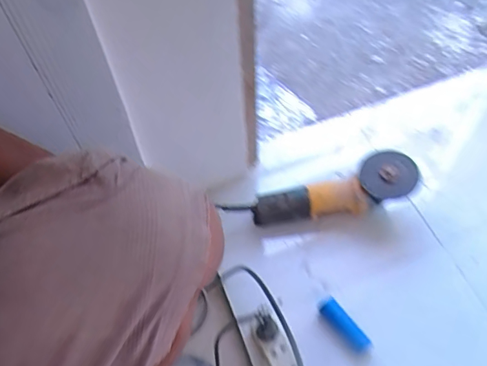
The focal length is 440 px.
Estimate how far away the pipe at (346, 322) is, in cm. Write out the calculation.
Endpoints: (322, 301), (365, 350)
Physical size ≈ 10.3 cm
Size in pixels = √((365 − 322)² + (350 − 301)²) = 65 px
Distance from the camera = focal length × physical size ÷ size in pixels = 440 × 10.3 ÷ 65 = 69.7 cm
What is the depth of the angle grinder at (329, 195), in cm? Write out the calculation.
Endpoints: (216, 207), (418, 171)
Physical size ≈ 36.5 cm
Size in pixels = √((418 − 216)² + (207 − 171)²) = 205 px
Distance from the camera = focal length × physical size ÷ size in pixels = 440 × 36.5 ÷ 205 = 78.3 cm
